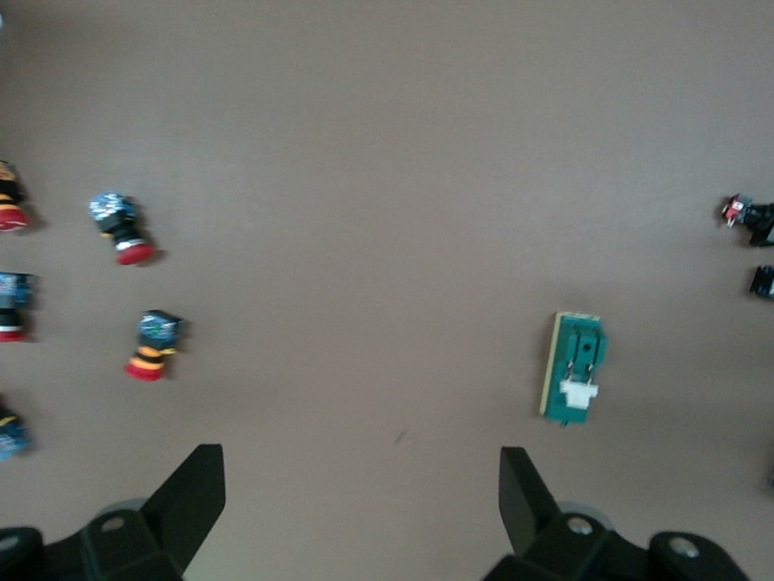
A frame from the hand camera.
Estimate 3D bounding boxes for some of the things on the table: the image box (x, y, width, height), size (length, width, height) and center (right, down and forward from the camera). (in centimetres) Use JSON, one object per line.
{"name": "small bottle with red cap", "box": [89, 191, 65, 74], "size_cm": [8.1, 3.8, 2.9], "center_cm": [-29.5, -6.9, 52.7]}
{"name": "small bottle with red cap", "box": [125, 310, 58, 71], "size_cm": [7.9, 3.9, 3.0], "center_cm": [-26.4, 6.2, 53.5]}

